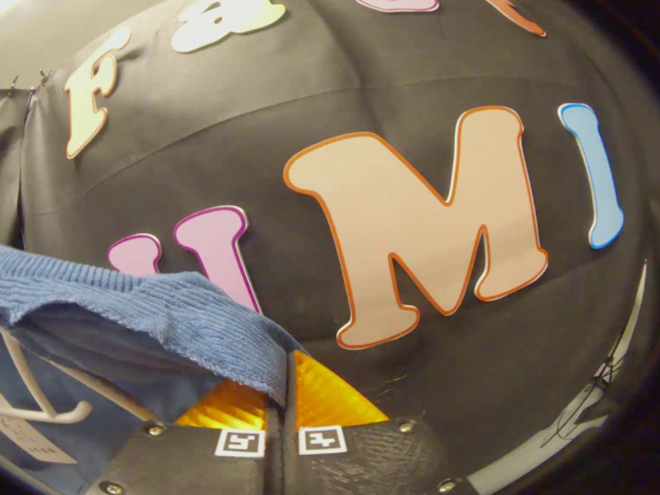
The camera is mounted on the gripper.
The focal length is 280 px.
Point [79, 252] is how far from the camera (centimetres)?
38.0 cm
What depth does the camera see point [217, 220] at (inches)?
13.6 in
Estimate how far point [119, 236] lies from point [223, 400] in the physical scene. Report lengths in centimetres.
43.8 cm
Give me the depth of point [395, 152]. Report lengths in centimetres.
30.7 cm
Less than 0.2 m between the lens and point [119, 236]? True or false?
false
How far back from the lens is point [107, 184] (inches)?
14.4 in
